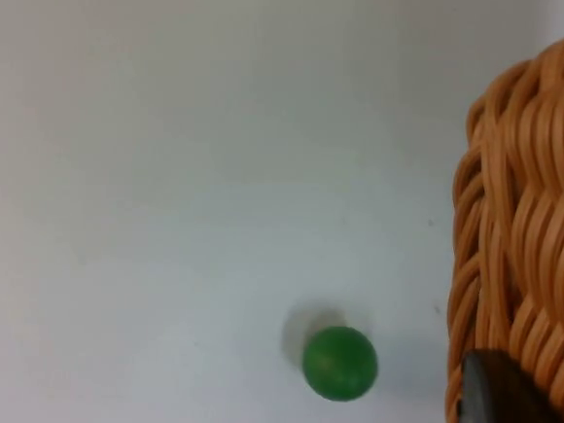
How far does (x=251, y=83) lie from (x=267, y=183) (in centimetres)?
5.7

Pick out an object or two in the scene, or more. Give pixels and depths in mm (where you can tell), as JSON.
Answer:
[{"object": "basket wall", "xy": [531, 235]}, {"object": "ball", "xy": [338, 365], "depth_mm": 334}]

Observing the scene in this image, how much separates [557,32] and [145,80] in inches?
11.44

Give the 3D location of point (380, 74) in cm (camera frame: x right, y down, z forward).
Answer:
(6.0, -8.4, 36.6)

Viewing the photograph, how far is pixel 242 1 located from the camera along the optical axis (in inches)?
12.82

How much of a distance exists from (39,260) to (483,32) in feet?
1.000

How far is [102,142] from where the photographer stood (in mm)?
304

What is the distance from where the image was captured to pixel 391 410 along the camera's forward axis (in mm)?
401

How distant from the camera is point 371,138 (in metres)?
0.369

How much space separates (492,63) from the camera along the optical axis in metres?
0.402

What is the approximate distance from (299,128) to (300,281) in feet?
0.300

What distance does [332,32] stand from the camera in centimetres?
35.0

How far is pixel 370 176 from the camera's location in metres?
0.372

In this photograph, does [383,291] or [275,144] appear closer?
[275,144]

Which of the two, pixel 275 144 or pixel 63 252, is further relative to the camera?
pixel 275 144

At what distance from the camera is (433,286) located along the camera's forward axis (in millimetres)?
404

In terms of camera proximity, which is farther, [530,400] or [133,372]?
[133,372]

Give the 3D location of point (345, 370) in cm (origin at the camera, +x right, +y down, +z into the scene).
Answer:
(3.6, 8.9, 33.4)
